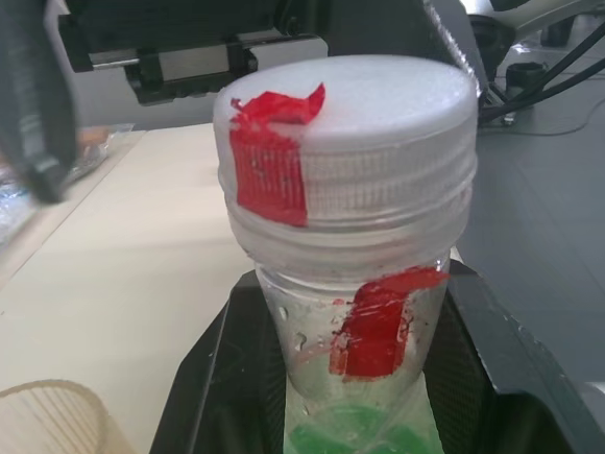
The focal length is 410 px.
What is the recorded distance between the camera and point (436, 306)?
0.209 ft

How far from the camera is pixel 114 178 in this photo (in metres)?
0.514

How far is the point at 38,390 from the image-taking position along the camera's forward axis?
0.145 m

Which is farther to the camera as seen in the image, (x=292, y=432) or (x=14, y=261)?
(x=14, y=261)

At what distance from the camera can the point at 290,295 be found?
61 millimetres

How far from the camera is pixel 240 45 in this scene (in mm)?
112

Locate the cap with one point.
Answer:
(351, 127)

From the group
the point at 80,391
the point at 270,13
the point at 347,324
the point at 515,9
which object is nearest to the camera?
the point at 347,324

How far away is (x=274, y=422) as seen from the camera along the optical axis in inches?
2.38

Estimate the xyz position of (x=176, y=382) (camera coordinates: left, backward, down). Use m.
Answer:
(0.019, -0.061, 0.023)

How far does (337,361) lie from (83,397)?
0.118 m

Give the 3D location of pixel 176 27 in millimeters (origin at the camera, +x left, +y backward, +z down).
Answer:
(31, -103, -50)

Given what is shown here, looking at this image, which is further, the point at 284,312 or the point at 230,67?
the point at 230,67

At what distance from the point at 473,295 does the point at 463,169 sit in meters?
0.021

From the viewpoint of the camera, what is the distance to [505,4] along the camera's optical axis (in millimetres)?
223

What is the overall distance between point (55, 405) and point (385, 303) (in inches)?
5.61

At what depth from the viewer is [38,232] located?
42.1 centimetres
